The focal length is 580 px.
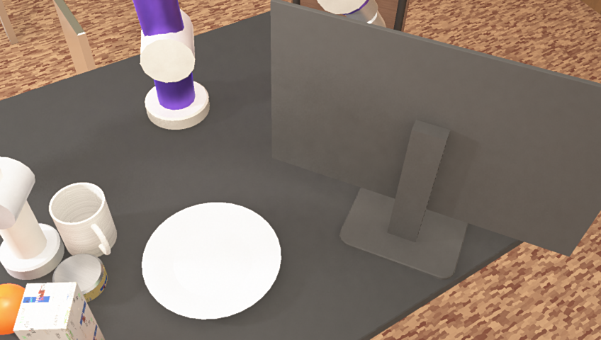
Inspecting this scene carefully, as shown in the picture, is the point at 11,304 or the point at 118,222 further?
the point at 118,222

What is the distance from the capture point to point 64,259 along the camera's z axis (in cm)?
100.9

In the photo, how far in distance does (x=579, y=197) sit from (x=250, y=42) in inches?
35.64

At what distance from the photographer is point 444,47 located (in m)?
0.802

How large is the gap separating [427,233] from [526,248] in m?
1.155

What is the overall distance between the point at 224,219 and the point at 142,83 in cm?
46.4

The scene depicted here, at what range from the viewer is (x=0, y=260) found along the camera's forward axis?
1005 millimetres

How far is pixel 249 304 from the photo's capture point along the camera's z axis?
973mm

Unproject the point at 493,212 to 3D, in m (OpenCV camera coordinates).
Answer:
(0.327, 0.071, 0.984)

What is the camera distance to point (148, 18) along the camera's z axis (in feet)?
3.591

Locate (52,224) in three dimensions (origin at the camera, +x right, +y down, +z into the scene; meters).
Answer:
(-0.469, 0.104, 1.096)

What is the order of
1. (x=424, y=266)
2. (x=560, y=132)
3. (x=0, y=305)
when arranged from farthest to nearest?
1. (x=424, y=266)
2. (x=0, y=305)
3. (x=560, y=132)

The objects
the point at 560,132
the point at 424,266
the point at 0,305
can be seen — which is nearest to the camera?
the point at 560,132

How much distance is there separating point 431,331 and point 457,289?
191 mm

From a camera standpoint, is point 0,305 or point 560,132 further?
point 0,305

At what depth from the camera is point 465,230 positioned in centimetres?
110.5

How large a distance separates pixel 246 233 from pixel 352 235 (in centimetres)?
19.9

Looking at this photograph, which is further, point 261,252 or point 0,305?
point 261,252

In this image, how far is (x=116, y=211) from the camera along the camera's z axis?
1122mm

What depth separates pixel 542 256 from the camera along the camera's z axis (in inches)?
81.25

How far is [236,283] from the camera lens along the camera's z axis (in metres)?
1.019

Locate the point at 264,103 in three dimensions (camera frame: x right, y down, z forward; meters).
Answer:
(-0.083, -0.155, 1.344)

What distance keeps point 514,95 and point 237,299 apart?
1.807 ft
